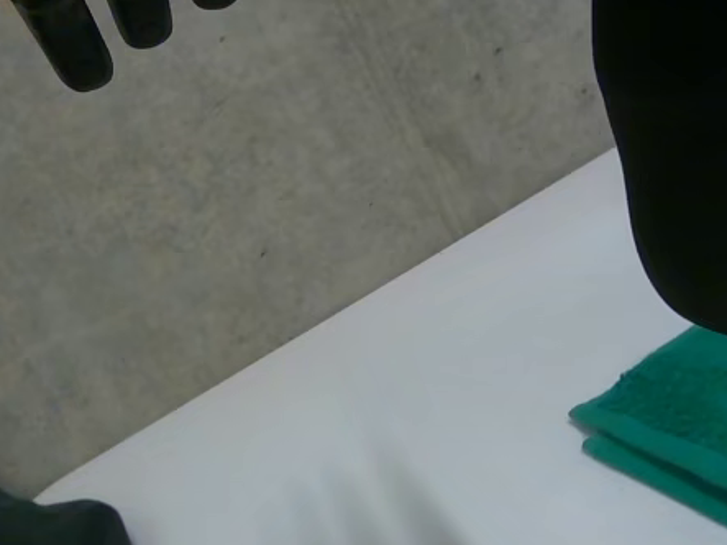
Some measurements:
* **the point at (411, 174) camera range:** 72.7 cm
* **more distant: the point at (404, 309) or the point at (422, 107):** the point at (422, 107)
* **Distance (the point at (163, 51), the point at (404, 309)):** 36.0 cm
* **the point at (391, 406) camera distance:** 46.0 cm
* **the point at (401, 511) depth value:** 34.9 cm
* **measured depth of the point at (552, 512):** 29.6 cm
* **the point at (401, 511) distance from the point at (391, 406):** 11.6 cm
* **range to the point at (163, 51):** 64.2 cm
